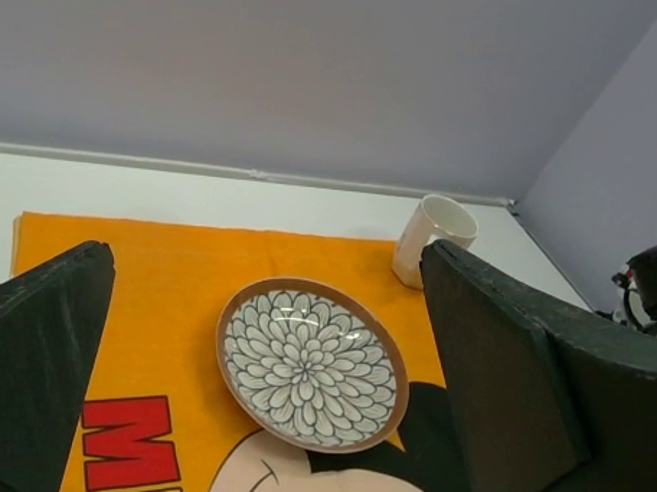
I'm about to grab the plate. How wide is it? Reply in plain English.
20.3 cm
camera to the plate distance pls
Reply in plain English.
Its depth is about 58.4 cm.
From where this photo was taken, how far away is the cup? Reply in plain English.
Close to 73.6 cm.
